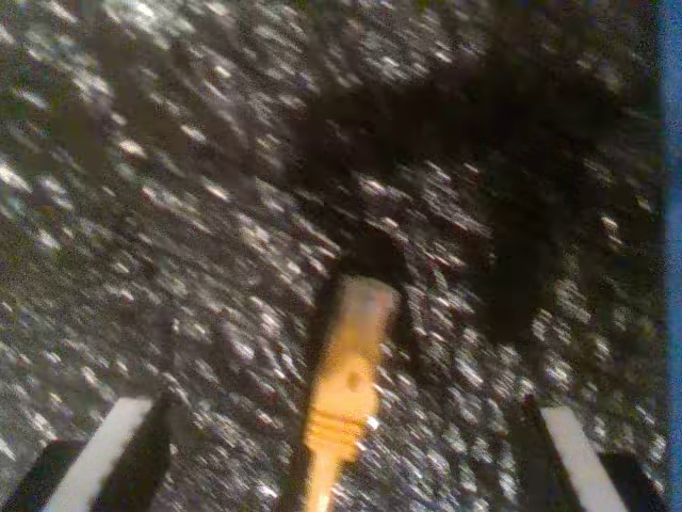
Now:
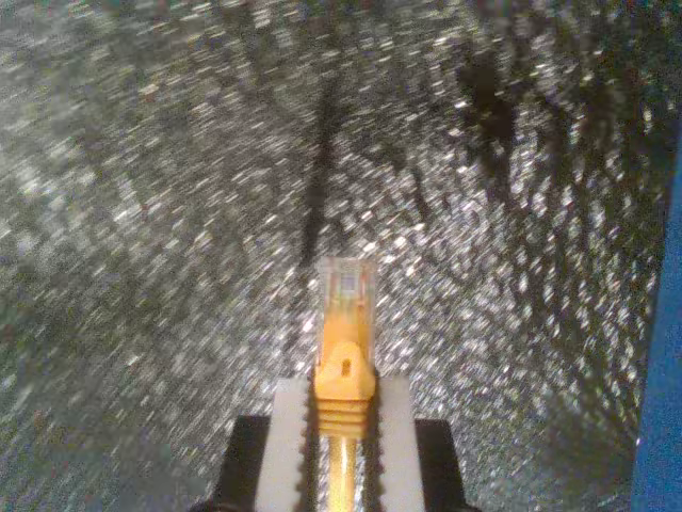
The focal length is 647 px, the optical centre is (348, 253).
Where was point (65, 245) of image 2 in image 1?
out of view
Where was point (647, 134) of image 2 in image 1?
[613, 255]
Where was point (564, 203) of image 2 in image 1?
[503, 364]
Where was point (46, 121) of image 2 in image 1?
out of view
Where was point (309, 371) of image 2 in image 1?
out of view
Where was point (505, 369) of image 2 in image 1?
out of view
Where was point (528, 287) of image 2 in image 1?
[474, 481]
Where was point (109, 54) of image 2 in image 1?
out of view
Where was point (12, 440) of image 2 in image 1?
out of view
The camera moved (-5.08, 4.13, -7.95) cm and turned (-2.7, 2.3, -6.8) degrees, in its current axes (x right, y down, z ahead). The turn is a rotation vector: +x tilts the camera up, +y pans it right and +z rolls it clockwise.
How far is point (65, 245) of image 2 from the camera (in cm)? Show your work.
Match in image 1: out of view, so can't triangulate
Depth ~ 23.9 cm
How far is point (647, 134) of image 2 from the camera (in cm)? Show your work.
Match in image 1: (613, 255)
Lens distortion: small
With the camera's turn undone = (613, 255) rotated by (2.7, -2.3, 6.8) degrees = (583, 254)
Shift in y = 254 - 134 = 120 px
Pixels from centre = 254 - 253 = 1 px
Depth = (focal length * move down - pixels from centre * move ahead) / shift = (647 * 4.13 - 1 * (-7.95)) / 120 = (2672.11 - (-7.95)) / 120 = 2680.06 / 120 = 22.3 cm
